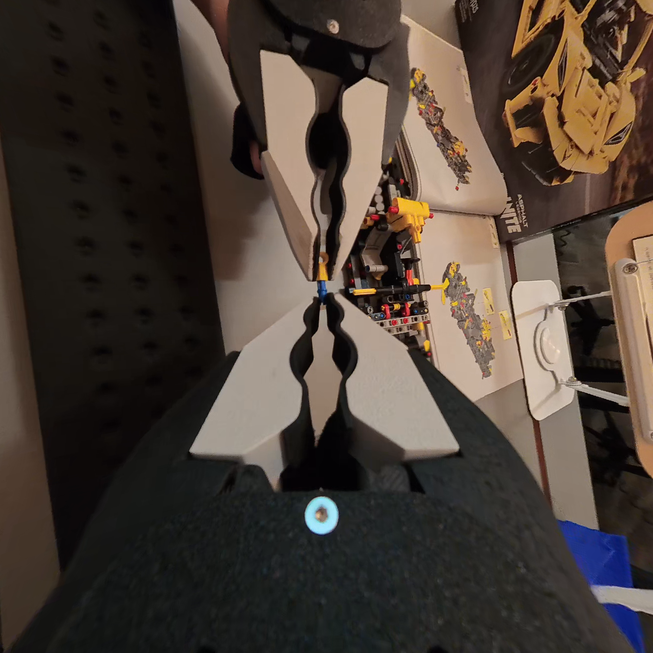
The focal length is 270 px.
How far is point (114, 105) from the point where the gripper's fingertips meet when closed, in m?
0.19

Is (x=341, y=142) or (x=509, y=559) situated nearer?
(x=509, y=559)

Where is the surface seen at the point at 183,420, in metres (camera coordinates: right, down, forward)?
(-0.037, 0.025, 0.072)

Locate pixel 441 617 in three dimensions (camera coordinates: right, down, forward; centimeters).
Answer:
(1.6, 4.1, 3.9)

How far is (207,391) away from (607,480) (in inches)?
118.28

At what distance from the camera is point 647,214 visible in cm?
31.7

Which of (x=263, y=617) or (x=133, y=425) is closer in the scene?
(x=263, y=617)

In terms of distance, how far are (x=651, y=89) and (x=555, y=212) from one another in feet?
0.42

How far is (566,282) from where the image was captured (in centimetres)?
209.5

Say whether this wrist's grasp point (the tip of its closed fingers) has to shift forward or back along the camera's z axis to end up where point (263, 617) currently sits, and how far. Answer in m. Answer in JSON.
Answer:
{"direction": "back", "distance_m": 0.113}

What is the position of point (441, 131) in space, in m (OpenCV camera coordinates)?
(0.158, -0.268, 0.375)

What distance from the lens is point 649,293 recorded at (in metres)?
0.31

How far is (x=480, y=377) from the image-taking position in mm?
376

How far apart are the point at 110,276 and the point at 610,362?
82.06 inches

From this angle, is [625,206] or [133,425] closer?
[133,425]

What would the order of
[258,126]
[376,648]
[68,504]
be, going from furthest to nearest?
[68,504]
[258,126]
[376,648]

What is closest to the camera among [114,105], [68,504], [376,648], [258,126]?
[376,648]

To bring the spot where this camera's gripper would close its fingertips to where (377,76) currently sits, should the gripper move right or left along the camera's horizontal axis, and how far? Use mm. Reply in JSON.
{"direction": "right", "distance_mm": 27}

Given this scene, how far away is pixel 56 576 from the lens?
6.27 inches

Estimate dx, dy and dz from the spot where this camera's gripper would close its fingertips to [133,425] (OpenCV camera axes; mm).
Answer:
(-115, 74, 12)

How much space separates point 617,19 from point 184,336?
547 millimetres

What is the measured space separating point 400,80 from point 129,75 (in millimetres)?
178

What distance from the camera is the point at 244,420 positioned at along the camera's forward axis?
0.07 metres

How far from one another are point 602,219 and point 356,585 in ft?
12.56

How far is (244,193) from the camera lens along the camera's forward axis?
0.780 ft

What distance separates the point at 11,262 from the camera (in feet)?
0.53

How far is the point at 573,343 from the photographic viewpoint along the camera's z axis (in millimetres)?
1886
